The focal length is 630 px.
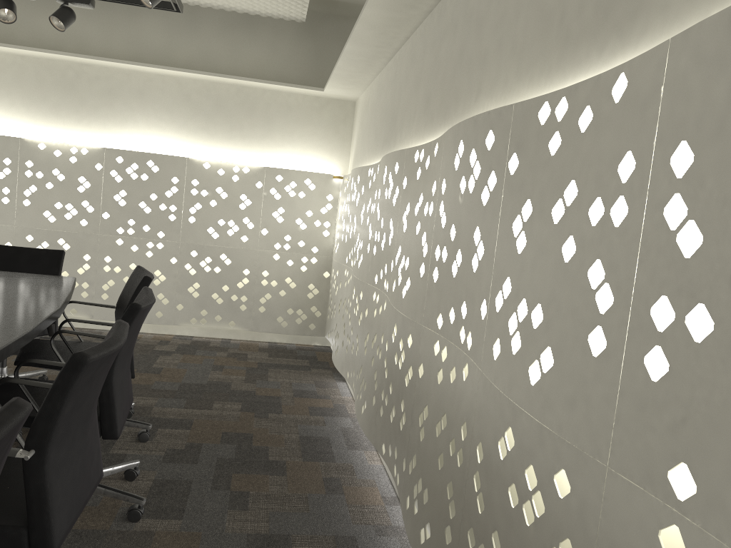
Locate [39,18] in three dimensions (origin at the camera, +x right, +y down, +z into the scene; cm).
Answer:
(-242, -190, 470)

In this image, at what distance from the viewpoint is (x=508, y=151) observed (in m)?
1.52

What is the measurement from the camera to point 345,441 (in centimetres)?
311

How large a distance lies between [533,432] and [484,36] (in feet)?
4.36

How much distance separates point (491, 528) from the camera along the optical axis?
141 centimetres

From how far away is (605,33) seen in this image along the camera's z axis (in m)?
1.25

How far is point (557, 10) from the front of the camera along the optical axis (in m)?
1.49

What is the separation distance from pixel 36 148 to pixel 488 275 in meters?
4.23

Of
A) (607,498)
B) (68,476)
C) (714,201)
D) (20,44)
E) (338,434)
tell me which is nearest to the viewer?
(714,201)

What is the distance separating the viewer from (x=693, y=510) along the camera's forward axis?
32.0 inches

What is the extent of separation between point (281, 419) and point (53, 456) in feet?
6.66

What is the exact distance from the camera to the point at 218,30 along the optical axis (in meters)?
4.90

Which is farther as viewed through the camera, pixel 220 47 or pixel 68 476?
pixel 220 47

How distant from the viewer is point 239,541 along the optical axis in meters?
2.08

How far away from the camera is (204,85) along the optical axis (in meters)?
4.93

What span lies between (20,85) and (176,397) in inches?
113

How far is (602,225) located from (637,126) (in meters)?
0.17

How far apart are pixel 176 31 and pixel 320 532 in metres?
4.04

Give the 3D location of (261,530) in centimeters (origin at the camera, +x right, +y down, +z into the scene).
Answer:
(-36, 88, 217)

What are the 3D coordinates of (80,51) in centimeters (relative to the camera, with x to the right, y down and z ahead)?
(-215, -168, 477)

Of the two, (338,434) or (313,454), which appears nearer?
(313,454)

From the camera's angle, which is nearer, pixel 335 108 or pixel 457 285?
pixel 457 285

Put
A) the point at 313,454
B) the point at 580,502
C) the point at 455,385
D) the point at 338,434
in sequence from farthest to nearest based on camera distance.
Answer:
1. the point at 338,434
2. the point at 313,454
3. the point at 455,385
4. the point at 580,502
